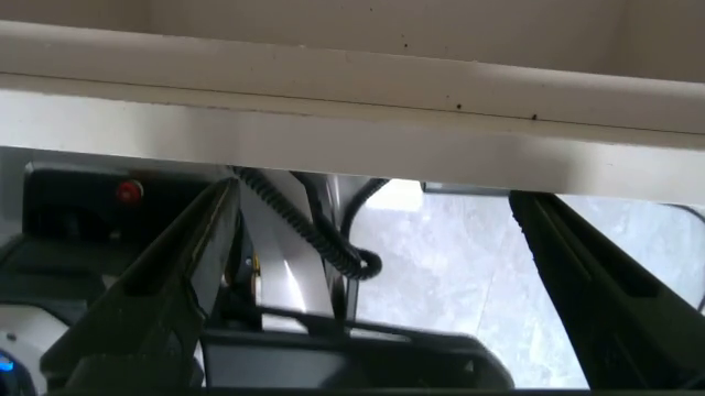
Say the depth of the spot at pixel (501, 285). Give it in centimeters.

Close to 77 centimeters.

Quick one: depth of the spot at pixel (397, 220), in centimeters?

The spot at pixel (397, 220) sits about 71 centimeters away.

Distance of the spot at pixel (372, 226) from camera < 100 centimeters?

yes

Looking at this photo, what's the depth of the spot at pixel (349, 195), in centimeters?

It's 68 centimeters away.

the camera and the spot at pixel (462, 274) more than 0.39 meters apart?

yes

